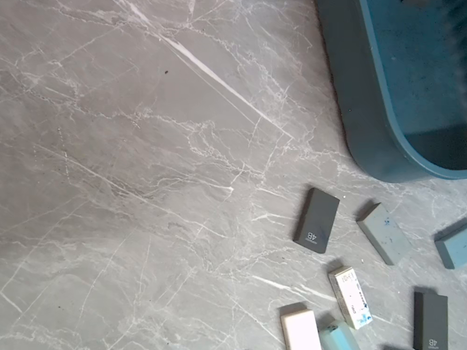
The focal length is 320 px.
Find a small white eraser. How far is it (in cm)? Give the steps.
Location: (300, 327)
Endpoints: (287, 348), (320, 342)
Size in pixels = √((320 − 287)² + (348 − 342)²) = 34 px
Actual size ≈ 2.6 cm
Distance = focal length × actual size / size in pixels = 320 × 2.6 / 34 = 24.5 cm
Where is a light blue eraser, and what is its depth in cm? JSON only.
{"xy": [466, 242], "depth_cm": 27.6}
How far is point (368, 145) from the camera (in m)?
0.24
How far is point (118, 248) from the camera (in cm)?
22.9
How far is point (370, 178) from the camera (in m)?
0.28
